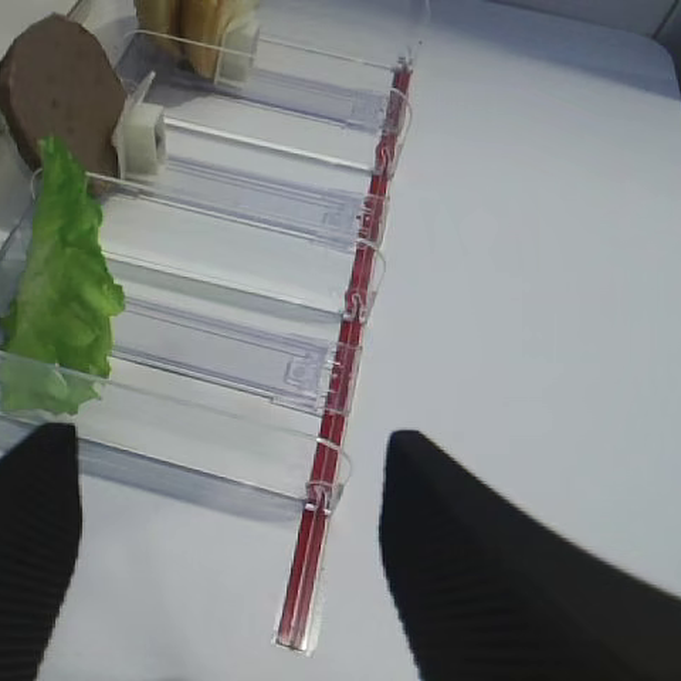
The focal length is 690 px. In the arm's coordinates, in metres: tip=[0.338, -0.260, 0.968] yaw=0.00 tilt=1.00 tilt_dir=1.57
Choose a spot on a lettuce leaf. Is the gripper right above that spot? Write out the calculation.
Lettuce leaf: pixel (63, 284)
Spot straight below the gripper: (232, 651)
Gap right in the image ~ -0.067 m
Gap up in the image ~ 0.116 m
Image right, in the arm's axes = (cos(yaw), sin(yaw)) = (cos(0.00), sin(0.00)) = (1.000, 0.000)
Image up, in the arm's axes = (-sin(yaw), cos(yaw)) = (0.000, 1.000)
Move = gap right * image right + gap up * image up = -0.067 * (1.000, 0.000) + 0.116 * (0.000, 1.000) = (-0.067, 0.116) m
Goal = tip + move = (0.338, -0.260) + (-0.067, 0.116) = (0.271, -0.144) m
Distance to move = sqrt((-0.067)**2 + 0.116**2) = 0.134 m
Lined up (within 0.02 m)? 0.134 >= 0.02, so no
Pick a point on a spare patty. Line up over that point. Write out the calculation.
Spare patty: pixel (60, 88)
Spot straight below the gripper: (232, 651)
Gap right in the image ~ -0.089 m
Gap up in the image ~ 0.249 m
Image right, in the arm's axes = (cos(yaw), sin(yaw)) = (cos(0.00), sin(0.00)) = (1.000, 0.000)
Image up, in the arm's axes = (-sin(yaw), cos(yaw)) = (0.000, 1.000)
Move = gap right * image right + gap up * image up = -0.089 * (1.000, 0.000) + 0.249 * (0.000, 1.000) = (-0.089, 0.249) m
Goal = tip + move = (0.338, -0.260) + (-0.089, 0.249) = (0.249, -0.011) m
Distance to move = sqrt((-0.089)**2 + 0.249**2) = 0.264 m
Lined up already (within 0.02 m)? 0.264 >= 0.02, so no
